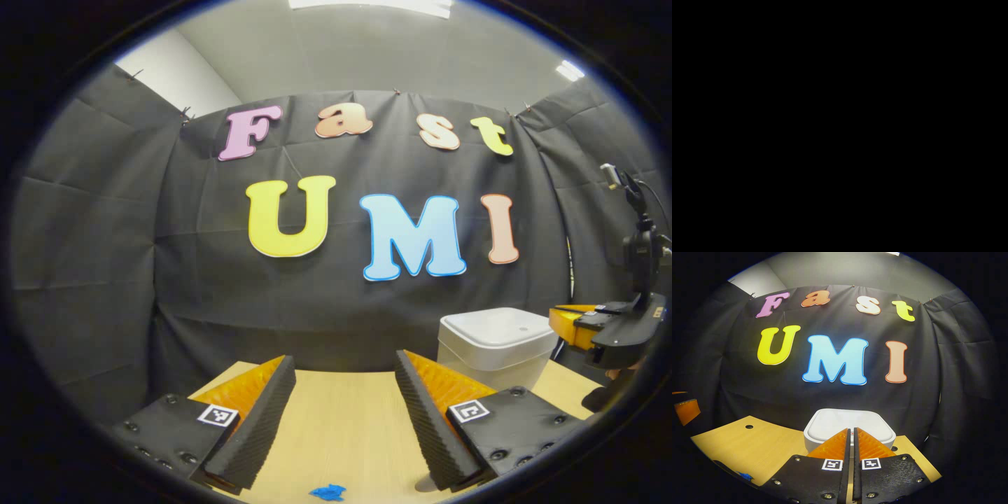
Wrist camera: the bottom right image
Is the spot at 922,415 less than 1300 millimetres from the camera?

Yes

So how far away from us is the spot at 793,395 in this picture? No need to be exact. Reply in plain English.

Along the camera's viewing axis, the spot at 793,395 is 605 millimetres out.

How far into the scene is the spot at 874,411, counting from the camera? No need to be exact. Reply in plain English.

The spot at 874,411 sits 617 millimetres from the camera.

